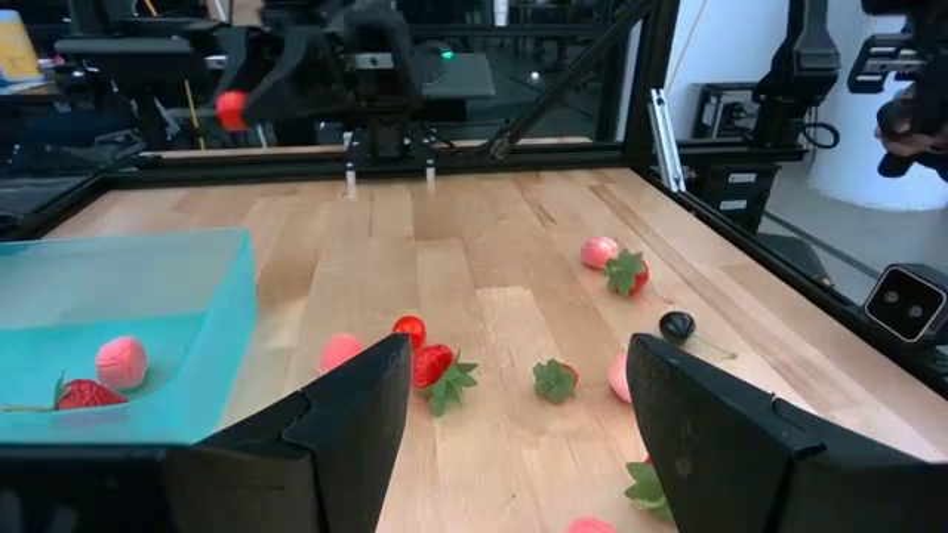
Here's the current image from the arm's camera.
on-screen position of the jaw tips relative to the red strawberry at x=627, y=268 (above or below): Below.
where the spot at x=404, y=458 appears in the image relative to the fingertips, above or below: Below.
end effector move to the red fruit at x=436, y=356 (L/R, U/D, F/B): Left by 3.7 centimetres, down by 9.4 centimetres, forward by 16.2 centimetres.
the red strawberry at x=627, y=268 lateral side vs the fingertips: Right.
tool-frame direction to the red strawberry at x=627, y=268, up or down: Down.
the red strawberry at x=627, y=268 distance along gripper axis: 27.7 centimetres.
